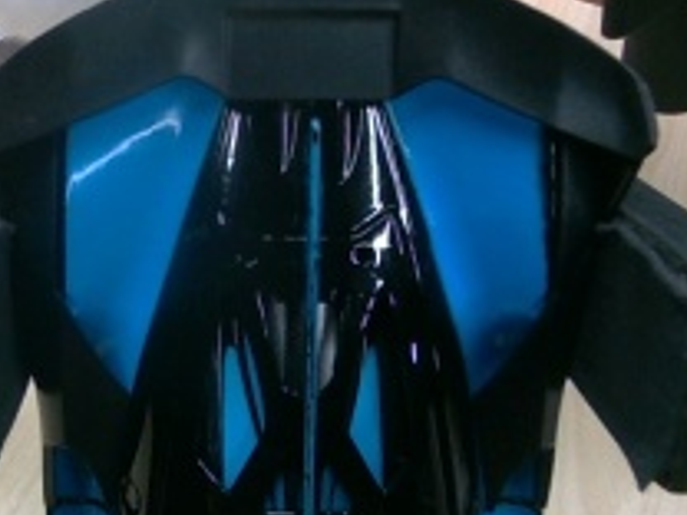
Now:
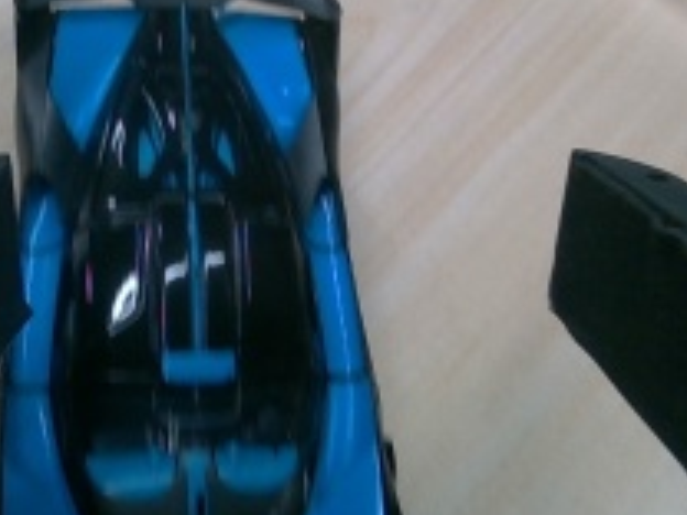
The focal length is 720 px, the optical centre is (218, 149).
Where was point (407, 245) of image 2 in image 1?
out of view
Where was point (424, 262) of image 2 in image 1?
out of view
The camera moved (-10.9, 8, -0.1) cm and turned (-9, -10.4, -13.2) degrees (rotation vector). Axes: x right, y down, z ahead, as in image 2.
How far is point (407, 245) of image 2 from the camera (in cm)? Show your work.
In image 1: out of view, so can't triangulate
Depth: about 16.4 cm
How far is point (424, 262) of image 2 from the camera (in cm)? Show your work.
In image 1: out of view, so can't triangulate
Depth: about 16.3 cm
